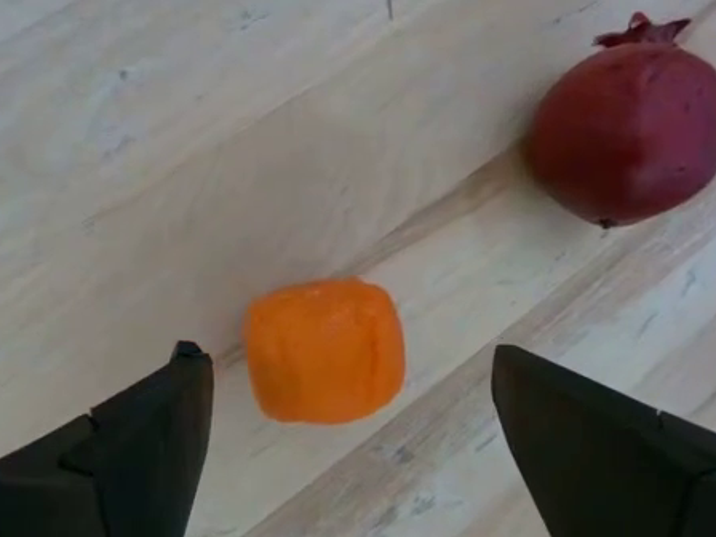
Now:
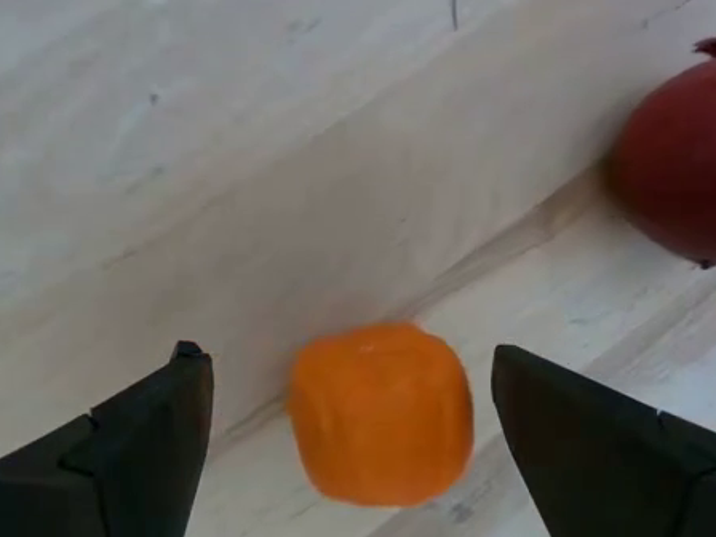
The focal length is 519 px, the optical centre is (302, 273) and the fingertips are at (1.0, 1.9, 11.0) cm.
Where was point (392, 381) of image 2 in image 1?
[339, 330]
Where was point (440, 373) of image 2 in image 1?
[381, 323]
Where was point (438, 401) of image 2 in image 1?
[378, 347]
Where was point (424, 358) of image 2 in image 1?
[367, 311]
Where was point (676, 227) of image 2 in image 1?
[579, 192]
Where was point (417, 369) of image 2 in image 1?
[361, 320]
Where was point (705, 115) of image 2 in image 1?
[595, 96]
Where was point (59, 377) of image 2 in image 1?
[37, 327]
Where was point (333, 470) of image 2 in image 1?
[284, 402]
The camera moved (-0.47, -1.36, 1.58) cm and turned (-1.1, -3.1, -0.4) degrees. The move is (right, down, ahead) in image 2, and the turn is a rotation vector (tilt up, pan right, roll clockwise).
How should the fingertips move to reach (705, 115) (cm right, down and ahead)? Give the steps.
Same point in image 1: (595, 96)
Lens distortion: small
Without the rotation = (595, 96) rotated by (1.1, 3.1, 0.4) degrees = (637, 81)
Shift in x = 637 − 705 = -68 px
Pixels from centre = 637 − 302 = 335 px
Depth = (focal length × move right − pixels from centre × move ahead) ÷ shift = (519 × (-0.47) − 335 × 1.58) ÷ (-68) = (-243.93 − 529.3) ÷ (-68) = -773.23 ÷ (-68) = 11.4 cm
Right of the camera ≈ 9.0 cm
Down from the camera ≈ -3.5 cm
Offset = (right, down, depth) − fingertips = (9.0, -3.5, 11.4) − (1.0, 1.9, 11.0) = (8.0, -5.4, 0.4) cm
Between the fingers? no
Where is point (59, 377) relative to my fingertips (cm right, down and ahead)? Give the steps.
Same point in image 1: (37, 327)
Lens distortion: small
Without the rotation = (37, 327) rotated by (1.1, 3.1, 0.4) degrees = (72, 314)
Shift in y = 314 − 377 = -63 px
Pixels from centre = 314 − 273 = 41 px
Depth = (focal length × move down − pixels from centre × move ahead) ÷ shift = (519 × (-1.36) − 41 × 1.58) ÷ (-63) = (-705.84 − 64.78) ÷ (-63) = -770.62 ÷ (-63) = 12.2 cm
Right of the camera = (x − centre x) × depth ÷ focal length = (59 − 302) × 12.2 ÷ 519 = -5.7 cm
Down from the camera = (y − centre y) × depth ÷ focal length = (377 − 273) × 12.2 ÷ 519 = 2.4 cm
Offset = (right, down, depth) − fingertips = (-5.7, 2.4, 12.2) − (1.0, 1.9, 11.0) = (-6.7, 0.5, 1.2) cm
Between the fingers? no
